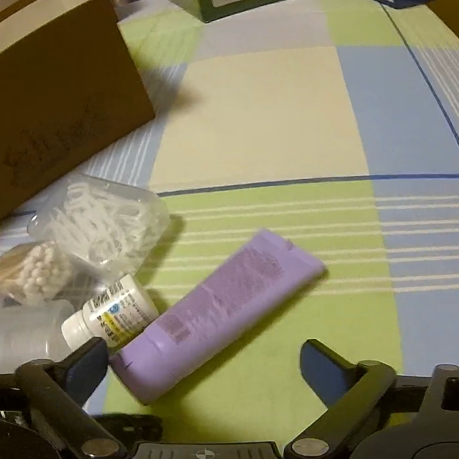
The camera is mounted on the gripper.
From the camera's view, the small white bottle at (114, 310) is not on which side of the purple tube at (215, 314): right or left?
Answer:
Right.
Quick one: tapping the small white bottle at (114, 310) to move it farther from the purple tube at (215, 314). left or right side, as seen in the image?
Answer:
Right.
